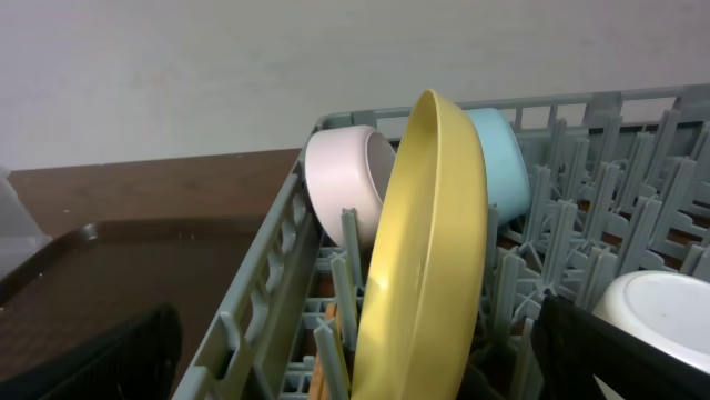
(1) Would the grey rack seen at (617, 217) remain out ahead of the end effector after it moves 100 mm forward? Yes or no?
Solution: Yes.
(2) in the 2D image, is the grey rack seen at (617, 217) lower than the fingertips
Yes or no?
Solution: No.
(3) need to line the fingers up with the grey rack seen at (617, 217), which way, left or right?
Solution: Right.
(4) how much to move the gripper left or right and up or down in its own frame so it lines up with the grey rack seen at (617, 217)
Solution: Right by 254 mm; down by 88 mm.
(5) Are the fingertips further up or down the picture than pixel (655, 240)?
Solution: Down.
